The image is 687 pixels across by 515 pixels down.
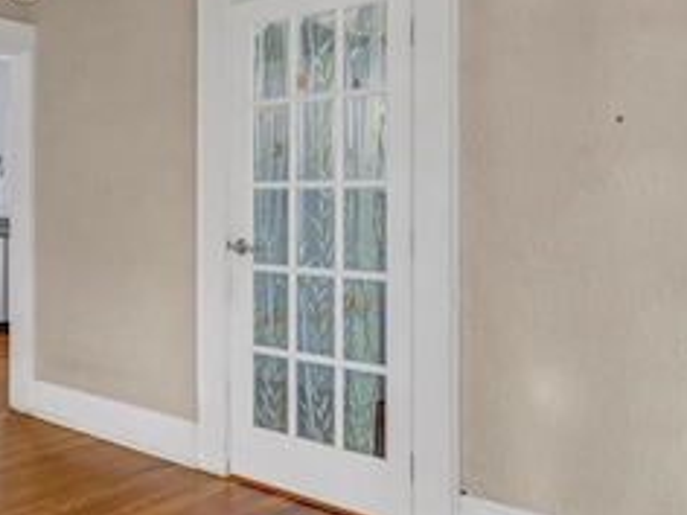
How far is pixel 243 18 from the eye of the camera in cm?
321

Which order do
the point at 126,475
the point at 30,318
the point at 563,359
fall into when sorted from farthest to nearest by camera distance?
the point at 30,318 → the point at 126,475 → the point at 563,359

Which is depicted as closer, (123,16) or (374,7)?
(374,7)

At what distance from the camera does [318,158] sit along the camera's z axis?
3093 millimetres

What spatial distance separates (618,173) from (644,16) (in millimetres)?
451

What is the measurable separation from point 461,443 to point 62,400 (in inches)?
79.2

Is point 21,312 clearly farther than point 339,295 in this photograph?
Yes

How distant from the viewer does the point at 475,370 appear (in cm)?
283

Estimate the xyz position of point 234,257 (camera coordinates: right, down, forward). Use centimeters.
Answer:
(-47, 0, 328)

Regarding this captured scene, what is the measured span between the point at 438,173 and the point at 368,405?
2.88 ft

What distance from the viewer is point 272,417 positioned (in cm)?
325

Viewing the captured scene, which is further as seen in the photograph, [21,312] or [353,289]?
[21,312]

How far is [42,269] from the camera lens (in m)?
3.87

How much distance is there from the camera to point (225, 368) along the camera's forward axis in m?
3.32

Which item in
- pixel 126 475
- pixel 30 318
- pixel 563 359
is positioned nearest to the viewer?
pixel 563 359

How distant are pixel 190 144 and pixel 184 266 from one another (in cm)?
54

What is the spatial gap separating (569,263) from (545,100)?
1.66ft

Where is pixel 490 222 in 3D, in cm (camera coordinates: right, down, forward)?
(43, -12, 279)

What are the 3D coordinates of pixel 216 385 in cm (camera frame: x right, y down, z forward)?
(-55, 54, 333)

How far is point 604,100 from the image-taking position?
262cm

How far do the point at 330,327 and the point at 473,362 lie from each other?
54cm

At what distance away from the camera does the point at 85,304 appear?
12.2 ft

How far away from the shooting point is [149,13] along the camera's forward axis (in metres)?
3.46
